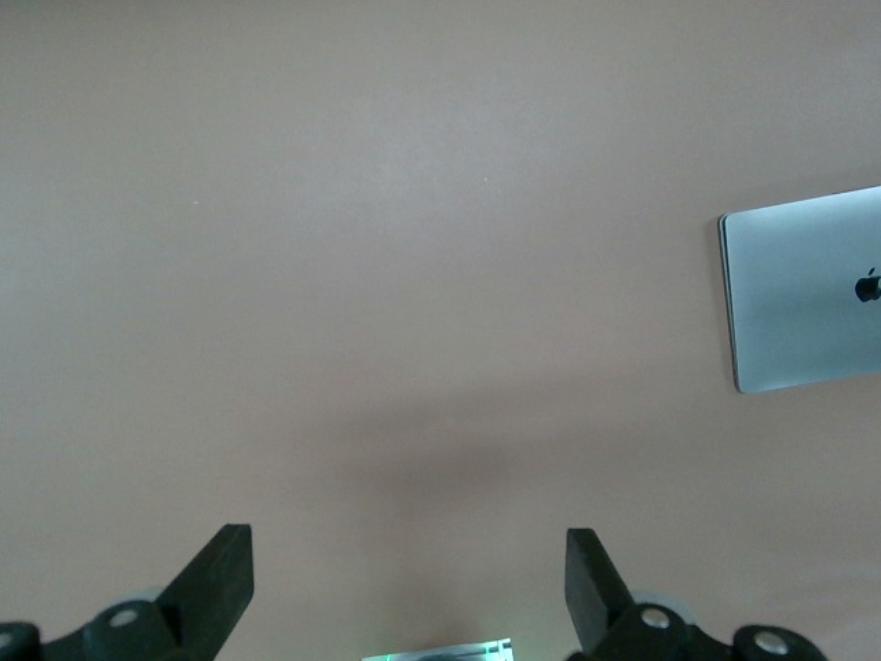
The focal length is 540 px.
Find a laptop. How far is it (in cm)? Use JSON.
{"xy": [800, 260], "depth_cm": 59.7}
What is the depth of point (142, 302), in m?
0.62
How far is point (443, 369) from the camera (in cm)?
62.6
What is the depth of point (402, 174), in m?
0.59
